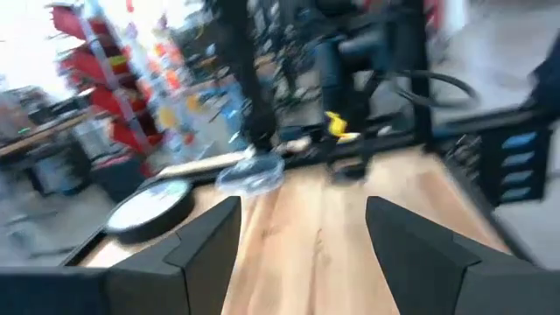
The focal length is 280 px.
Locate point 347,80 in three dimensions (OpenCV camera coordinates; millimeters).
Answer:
(94, -112, 403)

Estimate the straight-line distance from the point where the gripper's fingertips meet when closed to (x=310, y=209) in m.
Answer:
0.435

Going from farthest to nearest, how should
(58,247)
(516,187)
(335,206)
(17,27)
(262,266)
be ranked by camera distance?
(17,27), (58,247), (516,187), (335,206), (262,266)

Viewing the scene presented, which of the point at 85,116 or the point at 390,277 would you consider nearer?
the point at 390,277

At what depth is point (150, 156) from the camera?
9.232 feet

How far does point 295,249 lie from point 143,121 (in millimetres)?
2767

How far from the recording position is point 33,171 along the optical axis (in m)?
3.359

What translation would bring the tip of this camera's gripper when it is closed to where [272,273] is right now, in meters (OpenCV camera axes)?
(-0.024, 0.148, 0.306)

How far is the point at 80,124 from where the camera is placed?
3324 millimetres

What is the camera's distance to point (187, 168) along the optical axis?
0.909m

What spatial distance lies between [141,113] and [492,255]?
10.114 ft

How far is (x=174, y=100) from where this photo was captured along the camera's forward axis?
2942 mm

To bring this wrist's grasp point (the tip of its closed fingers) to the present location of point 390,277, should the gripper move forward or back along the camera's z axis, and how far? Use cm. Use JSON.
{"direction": "back", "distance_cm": 2.0}

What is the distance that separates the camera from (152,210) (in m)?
0.661

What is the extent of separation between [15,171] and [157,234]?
12.249ft

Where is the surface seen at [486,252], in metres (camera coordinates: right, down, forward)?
(0.047, 0.021, 0.064)

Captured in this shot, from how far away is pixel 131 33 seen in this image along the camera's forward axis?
2516mm

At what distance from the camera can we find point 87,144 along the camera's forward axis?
3534 mm

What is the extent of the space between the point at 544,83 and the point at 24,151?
14.156ft

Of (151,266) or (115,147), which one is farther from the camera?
(115,147)

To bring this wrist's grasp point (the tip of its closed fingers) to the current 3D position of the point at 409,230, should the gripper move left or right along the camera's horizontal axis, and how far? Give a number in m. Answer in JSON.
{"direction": "right", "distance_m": 0.025}

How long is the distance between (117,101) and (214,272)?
119.89 inches

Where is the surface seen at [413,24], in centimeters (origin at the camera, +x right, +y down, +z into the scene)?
(22.1, -22.6, 47.1)

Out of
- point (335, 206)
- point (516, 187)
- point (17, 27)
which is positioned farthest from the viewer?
point (17, 27)

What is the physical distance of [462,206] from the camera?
0.431 meters

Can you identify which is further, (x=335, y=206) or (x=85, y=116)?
(x=85, y=116)

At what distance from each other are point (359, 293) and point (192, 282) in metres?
0.339
